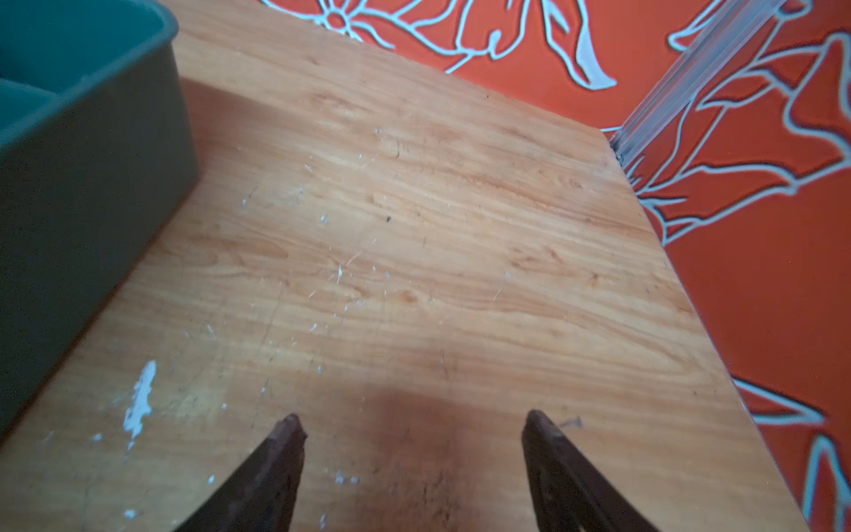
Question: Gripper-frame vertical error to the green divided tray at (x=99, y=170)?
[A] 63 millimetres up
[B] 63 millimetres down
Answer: [A]

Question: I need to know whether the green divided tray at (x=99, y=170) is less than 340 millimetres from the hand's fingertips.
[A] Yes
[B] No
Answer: [A]

